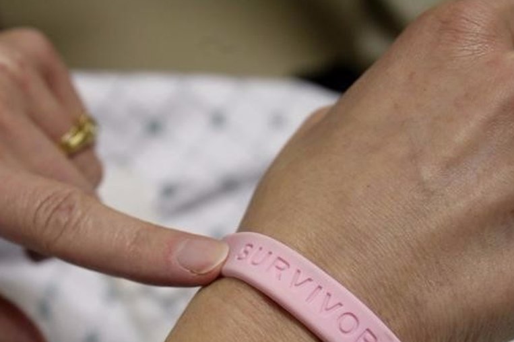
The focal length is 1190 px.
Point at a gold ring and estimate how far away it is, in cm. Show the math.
Pixel: (79, 135)
Endpoints: (65, 153), (93, 118)
Span in the image = sqrt((93 - 65)^2 + (153 - 118)^2) = 45 px
Real span: about 1.6 cm
Distance = focal length * real span / span in the image = 1190 * 1.6 / 45 = 42.3 cm
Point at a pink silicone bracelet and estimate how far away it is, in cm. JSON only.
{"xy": [331, 318], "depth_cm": 27.6}
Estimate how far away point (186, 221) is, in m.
0.470
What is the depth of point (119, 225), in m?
0.306
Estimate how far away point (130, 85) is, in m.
0.492
